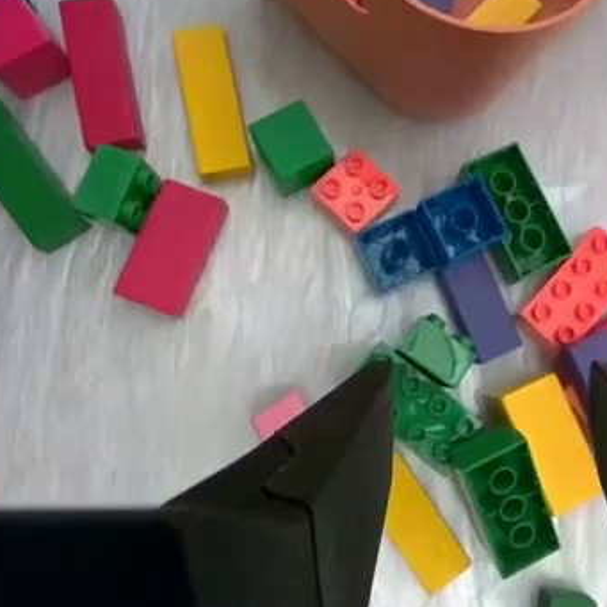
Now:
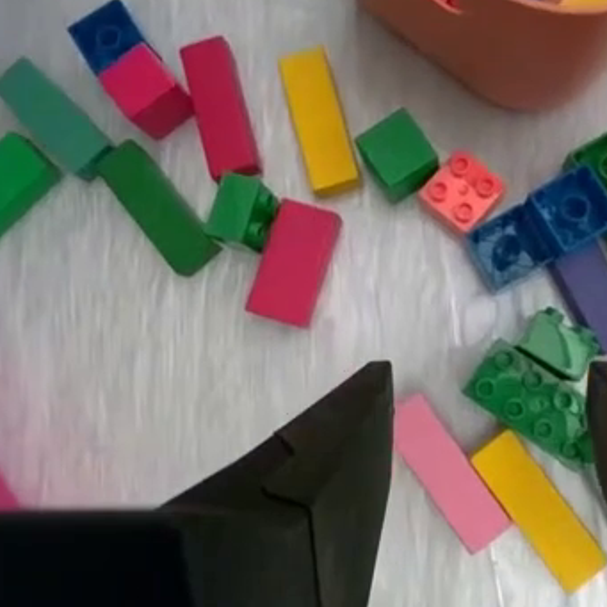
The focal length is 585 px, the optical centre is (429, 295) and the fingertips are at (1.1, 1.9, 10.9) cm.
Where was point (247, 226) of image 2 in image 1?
[121, 204]
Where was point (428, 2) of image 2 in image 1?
out of view
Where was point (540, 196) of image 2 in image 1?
[431, 204]
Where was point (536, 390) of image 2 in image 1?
[413, 395]
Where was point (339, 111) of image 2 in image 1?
[234, 94]
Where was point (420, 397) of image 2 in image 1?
[296, 395]
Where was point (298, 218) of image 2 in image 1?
[181, 200]
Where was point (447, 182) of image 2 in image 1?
[341, 180]
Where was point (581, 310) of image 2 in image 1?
[463, 319]
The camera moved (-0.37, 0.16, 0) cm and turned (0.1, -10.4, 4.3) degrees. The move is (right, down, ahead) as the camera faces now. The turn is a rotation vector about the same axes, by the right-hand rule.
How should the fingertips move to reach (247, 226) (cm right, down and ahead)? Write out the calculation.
Same point in image 1: (121, 204)
Lens distortion: small
Without the rotation = (121, 204) rotated by (-0.1, 10.4, -4.3) degrees = (241, 230)
Shift in x = 241 − 247 = -6 px, too small to triangulate
Estimated depth ≈ 27.4 cm
Right of the camera = (x − centre x) × depth ÷ focal length = (247 − 429) × 27.4 ÷ 585 = -8.5 cm
Down from the camera = (y − centre y) × depth ÷ focal length = (226 − 295) × 27.4 ÷ 585 = -3.2 cm
From the fingertips = (right, down, depth) − fingertips = (-8.5, -3.2, 27.4) − (1.1, 1.9, 10.9) = (-9.6, -5.1, 16.5) cm
Between the fingers? no
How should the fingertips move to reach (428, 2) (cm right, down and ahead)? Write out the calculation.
Same point in image 1: out of view, so can't triangulate
Estimated depth ≈ 24.2 cm
Right of the camera = (x − centre x) × depth ÷ focal length = (428 − 429) × 24.2 ÷ 585 = 0.0 cm
Down from the camera = (y − centre y) × depth ÷ focal length = (2 − 295) × 24.2 ÷ 585 = -12.1 cm
From the fingertips = (right, down, depth) − fingertips = (0.0, -12.1, 24.2) − (1.1, 1.9, 10.9) = (-1.1, -14.0, 13.3) cm
Between the fingers? no
